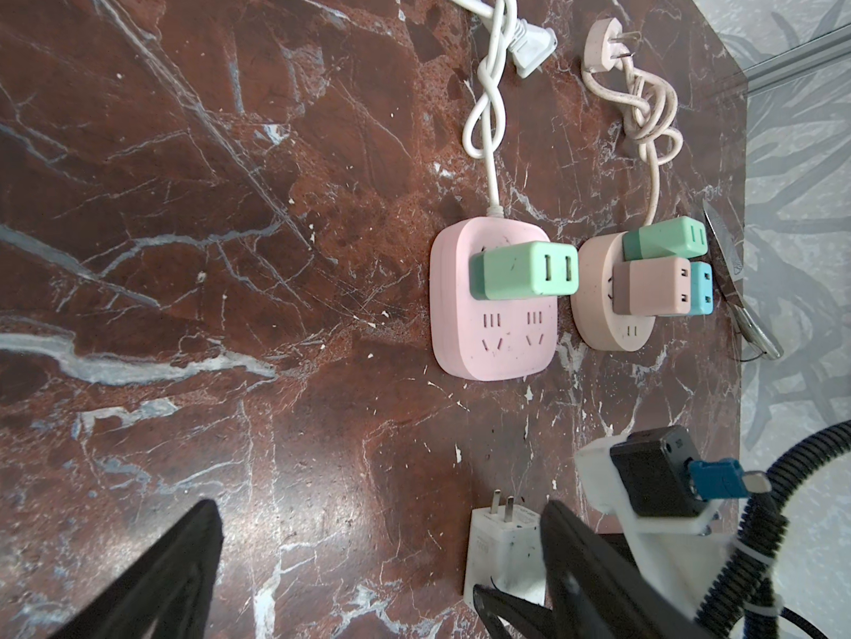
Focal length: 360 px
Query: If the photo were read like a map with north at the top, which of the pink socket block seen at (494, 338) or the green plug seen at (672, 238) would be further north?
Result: the green plug
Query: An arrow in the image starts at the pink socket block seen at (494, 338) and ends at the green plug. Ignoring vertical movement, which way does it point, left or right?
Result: right
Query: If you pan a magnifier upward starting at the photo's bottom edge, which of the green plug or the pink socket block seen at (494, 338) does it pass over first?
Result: the pink socket block
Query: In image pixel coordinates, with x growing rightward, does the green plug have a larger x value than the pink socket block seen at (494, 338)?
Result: yes
